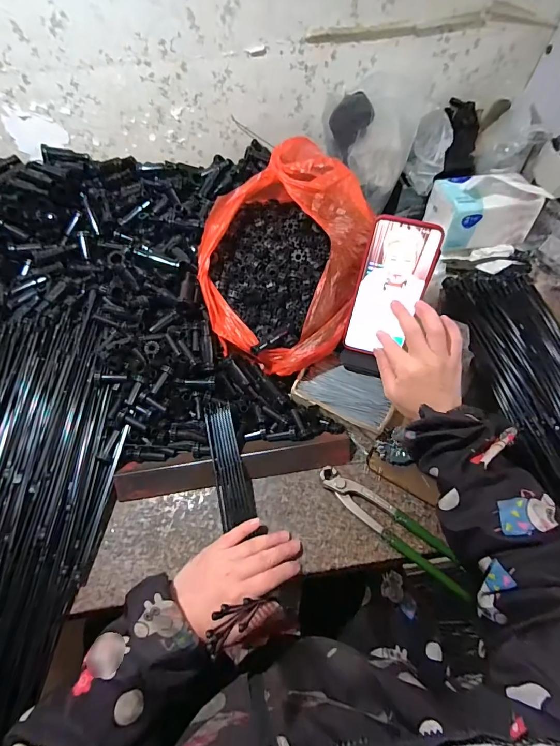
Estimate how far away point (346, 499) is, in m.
0.419
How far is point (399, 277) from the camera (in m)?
0.430
